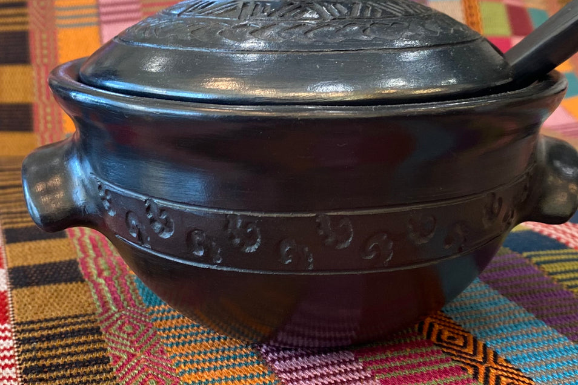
Q: depth from camera for the black ceramic bowl at (311,148)
Answer in centimetres.
A: 28.1cm
Q: depth from camera for the lid
Answer in centimetres.
A: 29.7cm
Q: depth from camera for the black ceramic spoon
Answer in centimetres.
A: 31.4cm
Q: depth from camera for the spot at (56,329)
Answer in centimetres.
A: 35.5cm
